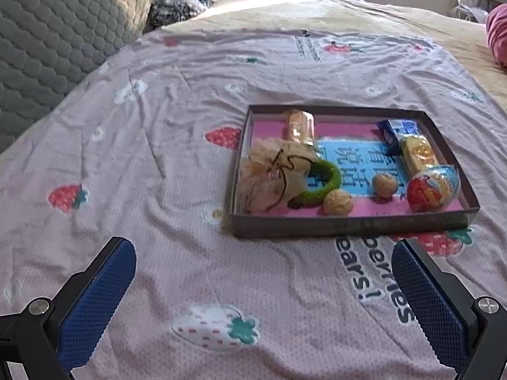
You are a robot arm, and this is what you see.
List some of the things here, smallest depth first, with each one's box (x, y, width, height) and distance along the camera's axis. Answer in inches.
1. colorful round snack package: [406, 165, 54, 48]; 12.3 in
2. walnut: [323, 190, 30, 26]; 13.1 in
3. walnut: [372, 174, 27, 25]; 13.9 in
4. yellow snack packet: [401, 135, 38, 42]; 15.2 in
5. green hair tie: [289, 159, 52, 49]; 15.4 in
6. blue snack packet: [377, 119, 43, 36]; 17.3 in

